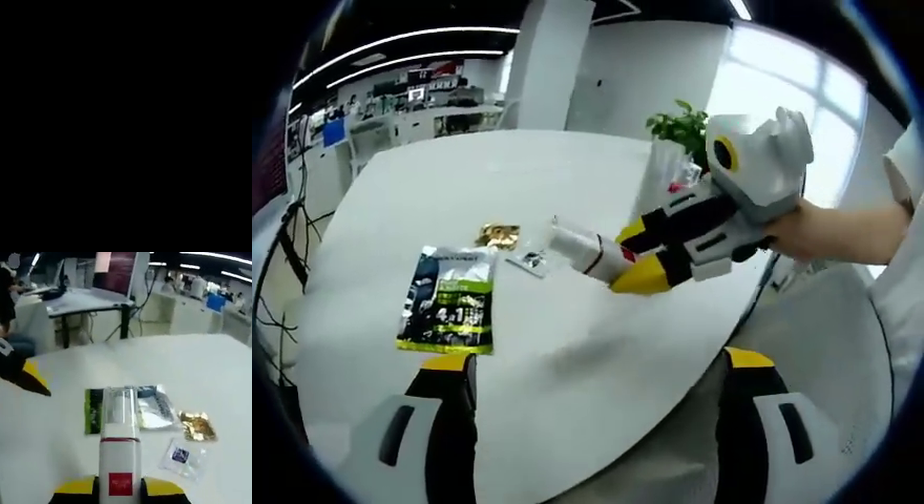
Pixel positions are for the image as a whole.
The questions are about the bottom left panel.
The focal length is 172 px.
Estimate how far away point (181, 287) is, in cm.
362.3
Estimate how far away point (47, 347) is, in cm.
170.8
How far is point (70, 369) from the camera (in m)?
0.398
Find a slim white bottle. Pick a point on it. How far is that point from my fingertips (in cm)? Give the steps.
Where the fingertips would meet: at (135, 473), depth ~ 12.8 cm
Slim white bottle: at (119, 450), depth ~ 11.1 cm
Ahead = object depth - fingertip depth = 11.1 - 12.8 = -1.7 cm
Right of the fingertips ~ -1.3 cm
Down from the fingertips ~ -2.4 cm
Total distance = sqrt(ahead**2 + right**2 + down**2) = sqrt((-1.7)**2 + (-1.3)**2 + (-2.4)**2) = 3.2 cm
